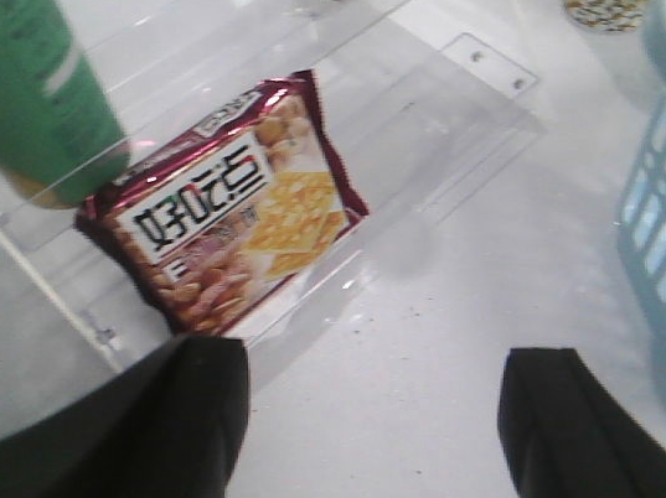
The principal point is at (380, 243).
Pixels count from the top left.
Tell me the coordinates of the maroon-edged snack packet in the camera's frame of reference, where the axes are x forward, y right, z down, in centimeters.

33.3, -9.1, -1.2

